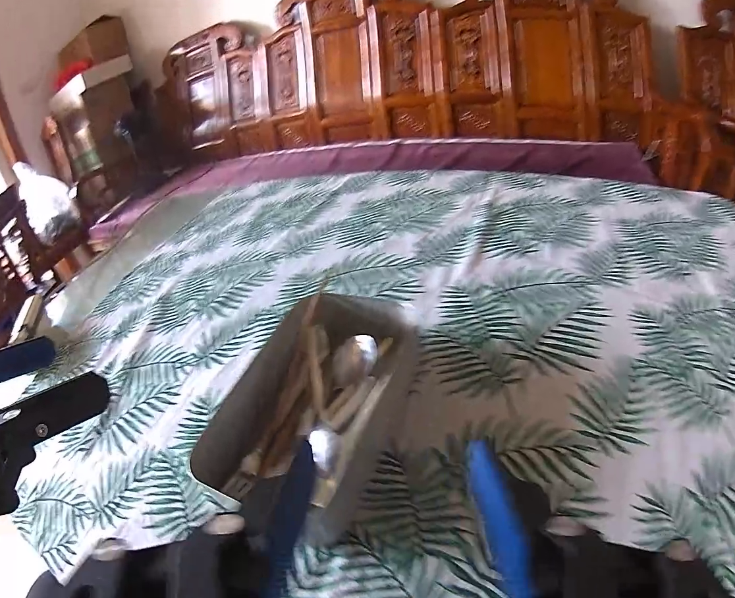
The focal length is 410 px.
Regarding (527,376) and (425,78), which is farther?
(425,78)

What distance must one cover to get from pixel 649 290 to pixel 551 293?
0.122 m

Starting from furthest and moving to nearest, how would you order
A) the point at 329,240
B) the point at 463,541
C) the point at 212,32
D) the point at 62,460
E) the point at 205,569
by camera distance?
the point at 212,32 → the point at 329,240 → the point at 62,460 → the point at 463,541 → the point at 205,569

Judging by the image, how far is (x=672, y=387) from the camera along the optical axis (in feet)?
0.912

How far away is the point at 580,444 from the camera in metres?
0.264

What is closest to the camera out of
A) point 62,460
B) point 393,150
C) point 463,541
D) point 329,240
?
point 463,541

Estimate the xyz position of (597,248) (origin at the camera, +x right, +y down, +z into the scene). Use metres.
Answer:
(0.289, -0.071, 0.456)

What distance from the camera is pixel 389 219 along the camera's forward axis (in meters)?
0.601

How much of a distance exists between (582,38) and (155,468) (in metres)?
1.440

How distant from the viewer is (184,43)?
4.883 ft

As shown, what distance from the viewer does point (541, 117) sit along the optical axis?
112.1 cm

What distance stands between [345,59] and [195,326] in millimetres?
1222

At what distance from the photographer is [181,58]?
5.038 feet

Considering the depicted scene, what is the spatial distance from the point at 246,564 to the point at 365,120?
1484 millimetres

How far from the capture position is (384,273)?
0.491 meters

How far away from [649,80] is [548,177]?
774mm

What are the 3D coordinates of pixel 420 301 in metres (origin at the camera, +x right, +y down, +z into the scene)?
(0.057, 0.003, 0.435)

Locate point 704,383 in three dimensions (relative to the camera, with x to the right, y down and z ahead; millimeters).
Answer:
(306, 67, 270)

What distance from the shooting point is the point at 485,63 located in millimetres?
1120

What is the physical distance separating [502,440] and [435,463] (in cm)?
5.5

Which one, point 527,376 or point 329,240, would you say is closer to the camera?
point 527,376

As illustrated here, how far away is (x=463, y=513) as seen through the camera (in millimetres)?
245

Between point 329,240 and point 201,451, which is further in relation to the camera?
point 329,240
